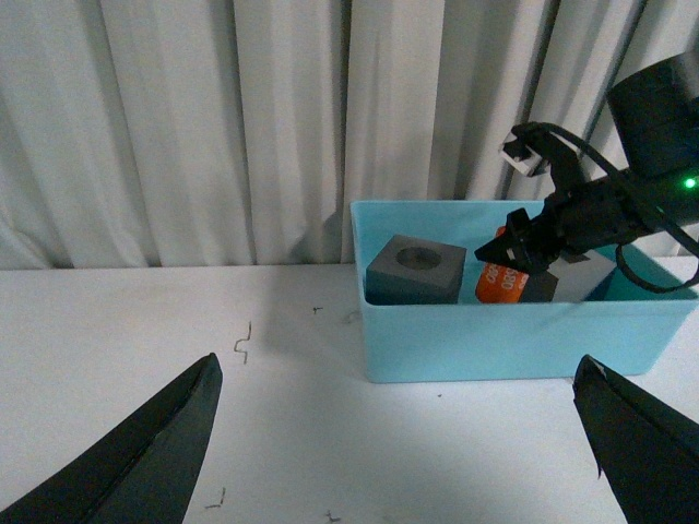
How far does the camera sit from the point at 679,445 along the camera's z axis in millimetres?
72

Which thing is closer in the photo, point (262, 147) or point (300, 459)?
point (300, 459)

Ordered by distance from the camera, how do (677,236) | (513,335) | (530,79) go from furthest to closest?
(530,79)
(513,335)
(677,236)

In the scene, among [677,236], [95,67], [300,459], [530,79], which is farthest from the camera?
[530,79]

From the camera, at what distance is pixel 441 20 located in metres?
0.455

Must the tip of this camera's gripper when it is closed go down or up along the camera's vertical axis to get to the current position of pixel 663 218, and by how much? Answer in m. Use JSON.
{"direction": "up", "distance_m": 0.054}

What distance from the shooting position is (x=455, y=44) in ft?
1.602

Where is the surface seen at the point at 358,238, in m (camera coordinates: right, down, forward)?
(0.011, -0.033, 0.483)

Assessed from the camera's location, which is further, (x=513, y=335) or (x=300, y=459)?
(x=513, y=335)

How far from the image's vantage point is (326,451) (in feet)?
1.217

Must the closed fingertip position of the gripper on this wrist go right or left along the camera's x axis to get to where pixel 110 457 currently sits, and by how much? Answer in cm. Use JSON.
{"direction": "left", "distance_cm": 4.6}

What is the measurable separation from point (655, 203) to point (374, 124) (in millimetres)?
306

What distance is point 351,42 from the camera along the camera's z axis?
1.510ft

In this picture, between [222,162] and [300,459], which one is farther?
[222,162]

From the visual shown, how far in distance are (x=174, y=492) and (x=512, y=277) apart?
398 millimetres

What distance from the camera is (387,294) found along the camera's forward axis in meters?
0.459

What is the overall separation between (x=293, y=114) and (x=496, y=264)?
0.283 m

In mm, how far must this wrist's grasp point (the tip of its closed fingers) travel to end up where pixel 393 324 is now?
287

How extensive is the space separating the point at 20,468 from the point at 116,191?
330 millimetres

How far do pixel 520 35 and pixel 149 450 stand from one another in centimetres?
54.6

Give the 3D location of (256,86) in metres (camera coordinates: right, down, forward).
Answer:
(-0.103, -0.201, 0.480)

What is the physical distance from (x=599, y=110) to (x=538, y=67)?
0.337ft

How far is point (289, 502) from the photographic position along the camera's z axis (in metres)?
0.331

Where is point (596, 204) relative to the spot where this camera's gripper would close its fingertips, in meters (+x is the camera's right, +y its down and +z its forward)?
(0.176, -0.069, 0.221)

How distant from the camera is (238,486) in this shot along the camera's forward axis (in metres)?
0.341

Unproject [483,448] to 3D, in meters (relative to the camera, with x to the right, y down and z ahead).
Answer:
(0.116, 0.155, 0.374)

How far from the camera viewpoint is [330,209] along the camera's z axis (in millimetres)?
582
